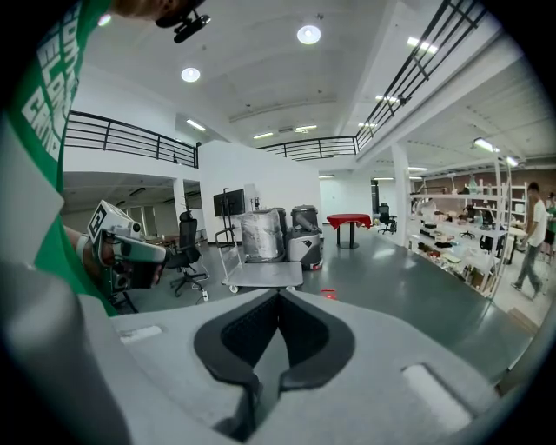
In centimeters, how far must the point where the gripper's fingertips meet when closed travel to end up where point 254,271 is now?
196.5

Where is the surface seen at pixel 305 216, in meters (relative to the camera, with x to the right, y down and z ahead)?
(0.558, -0.122, 2.800)

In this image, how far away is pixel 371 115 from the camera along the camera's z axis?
2833 mm

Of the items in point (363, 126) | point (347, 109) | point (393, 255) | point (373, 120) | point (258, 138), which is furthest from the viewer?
point (258, 138)

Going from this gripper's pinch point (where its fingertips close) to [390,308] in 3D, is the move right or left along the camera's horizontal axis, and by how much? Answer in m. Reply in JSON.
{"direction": "right", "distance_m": 1.180}

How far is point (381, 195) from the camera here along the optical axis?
6928mm

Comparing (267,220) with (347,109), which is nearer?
(267,220)

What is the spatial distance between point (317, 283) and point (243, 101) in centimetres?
747.2

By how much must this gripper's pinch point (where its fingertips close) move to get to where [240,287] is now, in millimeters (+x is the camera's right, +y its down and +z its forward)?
(-568, 897, 1679)

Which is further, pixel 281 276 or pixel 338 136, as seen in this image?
pixel 338 136

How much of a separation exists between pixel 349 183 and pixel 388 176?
2.59m

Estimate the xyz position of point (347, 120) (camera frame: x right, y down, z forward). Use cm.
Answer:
(311.0, -470.1, 478.7)

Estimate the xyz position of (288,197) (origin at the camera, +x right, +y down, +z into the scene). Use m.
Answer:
(0.263, -0.689, 3.622)

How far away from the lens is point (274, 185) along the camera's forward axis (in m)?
3.65

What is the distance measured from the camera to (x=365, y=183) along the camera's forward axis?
18.109ft

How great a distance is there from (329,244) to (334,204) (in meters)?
3.22

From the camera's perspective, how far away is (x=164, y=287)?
173.4 cm

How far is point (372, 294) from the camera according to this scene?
4.237 feet

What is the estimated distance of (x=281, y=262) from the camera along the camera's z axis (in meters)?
2.15

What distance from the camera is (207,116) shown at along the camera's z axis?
4446mm

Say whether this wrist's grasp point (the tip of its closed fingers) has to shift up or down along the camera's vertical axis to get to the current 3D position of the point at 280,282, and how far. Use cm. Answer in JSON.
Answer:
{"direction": "down", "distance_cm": 69.7}

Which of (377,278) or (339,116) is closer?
(377,278)

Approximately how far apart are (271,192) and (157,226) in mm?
8649

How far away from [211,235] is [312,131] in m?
8.11

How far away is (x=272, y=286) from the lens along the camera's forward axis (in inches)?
60.17

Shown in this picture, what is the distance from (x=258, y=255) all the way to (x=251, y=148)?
3.19m

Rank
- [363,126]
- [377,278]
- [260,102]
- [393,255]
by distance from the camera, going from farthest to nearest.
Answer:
1. [260,102]
2. [363,126]
3. [393,255]
4. [377,278]
